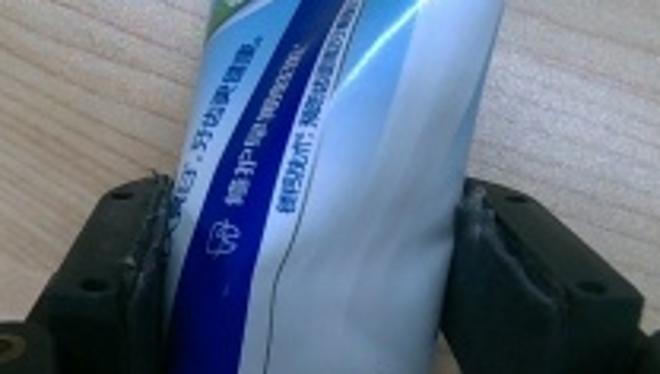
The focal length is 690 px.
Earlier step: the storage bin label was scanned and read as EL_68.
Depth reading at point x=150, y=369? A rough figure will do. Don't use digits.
Seven centimetres
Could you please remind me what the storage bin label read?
The storage bin label read EL_68.
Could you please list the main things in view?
A tube, two gripper jaws and a wooden surface
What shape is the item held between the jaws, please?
Long and somewhat flattened
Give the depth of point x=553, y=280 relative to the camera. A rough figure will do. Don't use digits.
Seven centimetres
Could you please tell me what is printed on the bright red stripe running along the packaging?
The stripe is actually dark blue rather than red, and it has pale writing and a small tooth-like symbol on it.
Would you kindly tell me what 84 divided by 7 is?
It is 12
